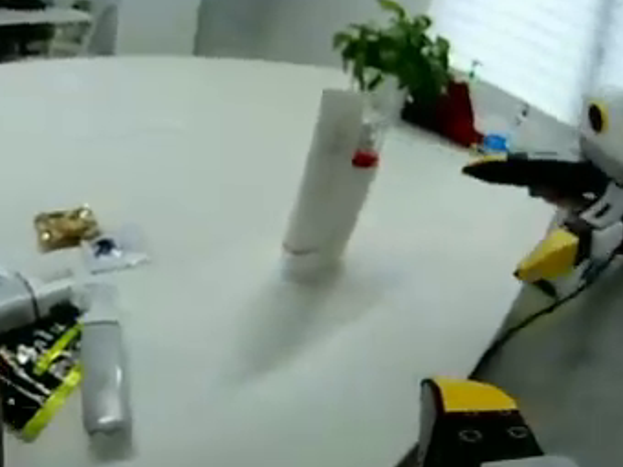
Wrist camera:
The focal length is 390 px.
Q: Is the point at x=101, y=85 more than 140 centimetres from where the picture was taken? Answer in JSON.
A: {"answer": false}
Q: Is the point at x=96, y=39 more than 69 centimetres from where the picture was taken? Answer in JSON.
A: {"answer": true}
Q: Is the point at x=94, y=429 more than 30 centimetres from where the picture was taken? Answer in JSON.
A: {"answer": false}
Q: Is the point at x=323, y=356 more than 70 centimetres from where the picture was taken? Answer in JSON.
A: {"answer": false}
